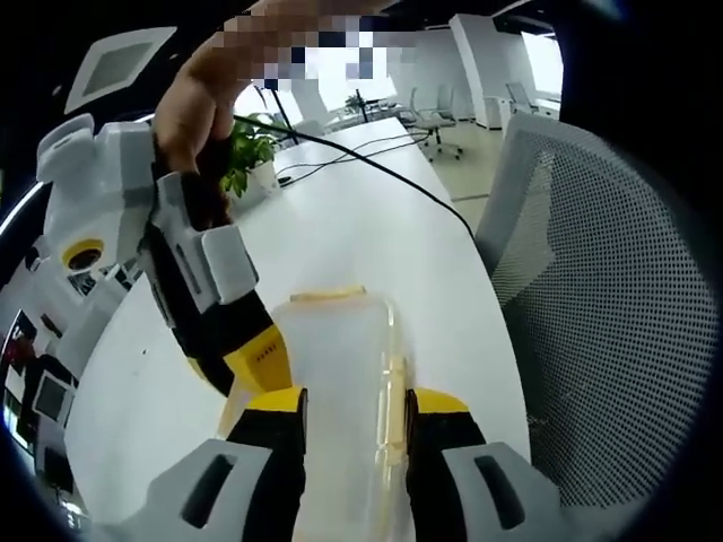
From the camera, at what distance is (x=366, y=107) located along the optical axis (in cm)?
237.8

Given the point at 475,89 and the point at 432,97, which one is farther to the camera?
the point at 432,97

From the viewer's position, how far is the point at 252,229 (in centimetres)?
53.1

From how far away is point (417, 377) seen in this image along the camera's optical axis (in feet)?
0.597

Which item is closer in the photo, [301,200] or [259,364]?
[259,364]

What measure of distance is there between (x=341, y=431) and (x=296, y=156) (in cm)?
130.2

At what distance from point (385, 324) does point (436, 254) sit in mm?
115

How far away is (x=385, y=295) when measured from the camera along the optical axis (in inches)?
10.24

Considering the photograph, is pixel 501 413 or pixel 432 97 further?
pixel 432 97

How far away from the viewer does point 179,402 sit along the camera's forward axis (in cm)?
21.8

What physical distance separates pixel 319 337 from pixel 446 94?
10.168 ft

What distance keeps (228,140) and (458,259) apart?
261 millimetres

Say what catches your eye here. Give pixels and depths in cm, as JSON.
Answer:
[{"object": "white table", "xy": [373, 237], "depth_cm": 34.9}]

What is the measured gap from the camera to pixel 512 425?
4.94 inches

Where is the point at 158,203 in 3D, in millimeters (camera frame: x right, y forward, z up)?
(-89, 75, 34)

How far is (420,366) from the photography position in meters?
0.189

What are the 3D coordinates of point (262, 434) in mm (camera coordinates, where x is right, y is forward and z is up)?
(-32, 63, -52)

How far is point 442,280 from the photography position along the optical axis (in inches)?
9.89
